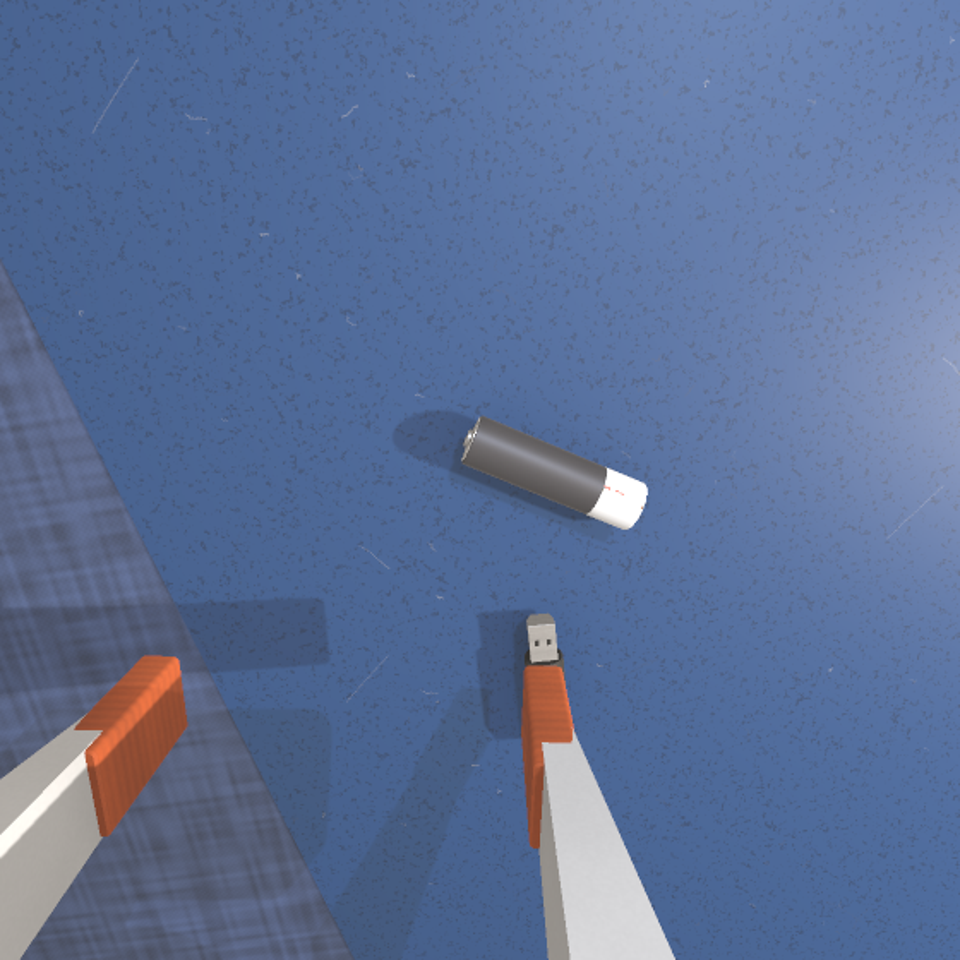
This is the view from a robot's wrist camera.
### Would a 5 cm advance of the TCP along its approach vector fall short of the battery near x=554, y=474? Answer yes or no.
no

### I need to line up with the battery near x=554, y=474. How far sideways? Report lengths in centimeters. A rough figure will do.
right by 5 cm

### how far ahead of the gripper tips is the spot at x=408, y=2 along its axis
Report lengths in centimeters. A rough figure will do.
~4 cm

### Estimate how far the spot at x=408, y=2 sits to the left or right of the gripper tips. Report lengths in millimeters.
right by 13 mm

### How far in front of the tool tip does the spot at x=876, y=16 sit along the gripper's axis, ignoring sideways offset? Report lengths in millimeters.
~47 mm

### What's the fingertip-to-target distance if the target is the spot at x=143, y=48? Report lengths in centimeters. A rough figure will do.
~17 cm

